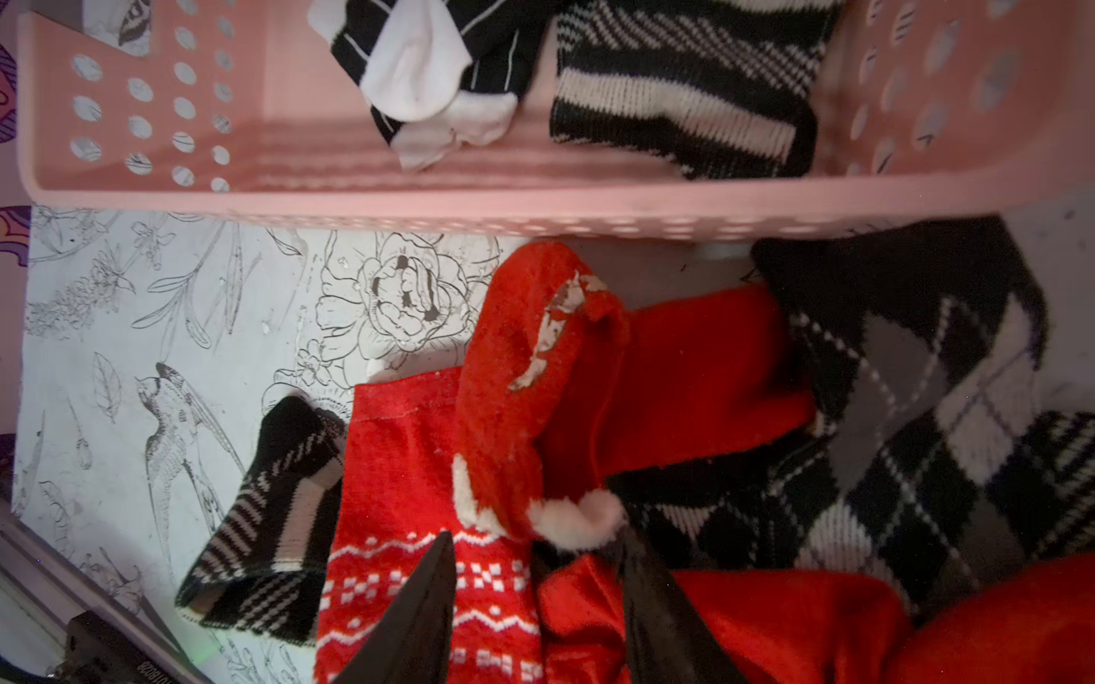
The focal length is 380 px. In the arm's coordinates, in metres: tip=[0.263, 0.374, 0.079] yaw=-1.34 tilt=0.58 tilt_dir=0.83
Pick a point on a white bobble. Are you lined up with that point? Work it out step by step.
White bobble: pixel (576, 520)
Where the gripper would land: (597, 466)
Gap right in the image ~ 0.011 m, after correcting for the viewing angle (in raw pixels, the point is left of the landing spot)
Gap up in the image ~ 0.011 m, after correcting for the viewing angle (in raw pixels, the point is below the landing spot)
Image right, in the arm's axes = (cos(yaw), sin(yaw)) = (cos(-1.34), sin(-1.34)) = (0.229, -0.973)
Image up, in the arm's axes = (-sin(yaw), cos(yaw)) = (0.973, 0.229)
Move = gap right * image right + gap up * image up = 0.011 * (0.229, -0.973) + 0.011 * (0.973, 0.229) = (0.013, -0.008) m
New position = tip + move = (0.263, 0.374) + (0.013, -0.008) = (0.276, 0.366) m
Distance to move = sqrt(0.013**2 + (-0.008)**2) = 0.015 m
Lined up (within 0.02 m)? 0.015 < 0.02, so yes
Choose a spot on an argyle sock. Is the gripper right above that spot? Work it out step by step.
Argyle sock: pixel (925, 379)
Where the gripper would land: (597, 466)
Gap right in the image ~ 0.088 m
Gap up in the image ~ 0.041 m
Image right, in the arm's axes = (cos(yaw), sin(yaw)) = (cos(-1.34), sin(-1.34)) = (0.229, -0.973)
Image up, in the arm's axes = (-sin(yaw), cos(yaw)) = (0.973, 0.229)
Move = gap right * image right + gap up * image up = 0.088 * (0.229, -0.973) + 0.041 * (0.973, 0.229) = (0.060, -0.076) m
New position = tip + move = (0.263, 0.374) + (0.060, -0.076) = (0.323, 0.298) m
Distance to move = sqrt(0.060**2 + (-0.076)**2) = 0.097 m
Lined up (within 0.02 m)? 0.097 >= 0.02, so no
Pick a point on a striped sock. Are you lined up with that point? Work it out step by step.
Striped sock: pixel (266, 521)
Where the gripper would land: (597, 466)
Gap right in the image ~ -0.129 m
Gap up in the image ~ -0.022 m
Image right, in the arm's axes = (cos(yaw), sin(yaw)) = (cos(-1.34), sin(-1.34)) = (0.229, -0.973)
Image up, in the arm's axes = (-sin(yaw), cos(yaw)) = (0.973, 0.229)
Move = gap right * image right + gap up * image up = -0.129 * (0.229, -0.973) + (-0.022) * (0.973, 0.229) = (-0.051, 0.120) m
New position = tip + move = (0.263, 0.374) + (-0.051, 0.120) = (0.212, 0.494) m
Distance to move = sqrt((-0.051)**2 + 0.120**2) = 0.130 m
Lined up (within 0.02 m)? 0.130 >= 0.02, so no
